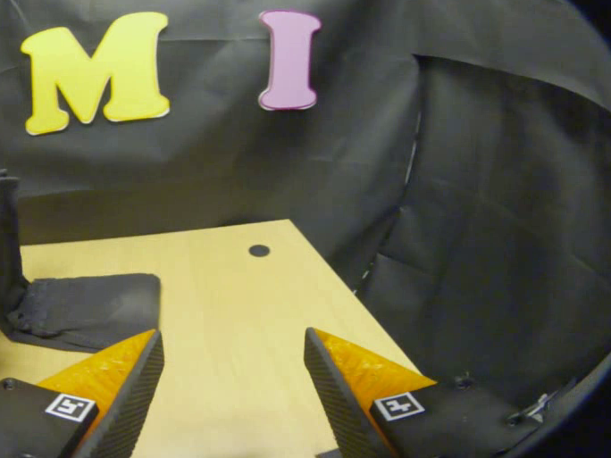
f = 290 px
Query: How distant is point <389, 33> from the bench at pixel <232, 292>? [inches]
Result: 18.8
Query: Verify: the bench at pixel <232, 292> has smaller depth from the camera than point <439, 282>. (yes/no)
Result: Yes
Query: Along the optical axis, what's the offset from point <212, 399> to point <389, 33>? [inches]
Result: 6.2
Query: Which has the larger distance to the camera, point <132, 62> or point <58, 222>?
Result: point <58, 222>
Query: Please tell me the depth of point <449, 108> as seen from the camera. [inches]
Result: 15.0
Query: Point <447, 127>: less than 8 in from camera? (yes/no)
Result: No
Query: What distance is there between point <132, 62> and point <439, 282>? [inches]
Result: 24.4
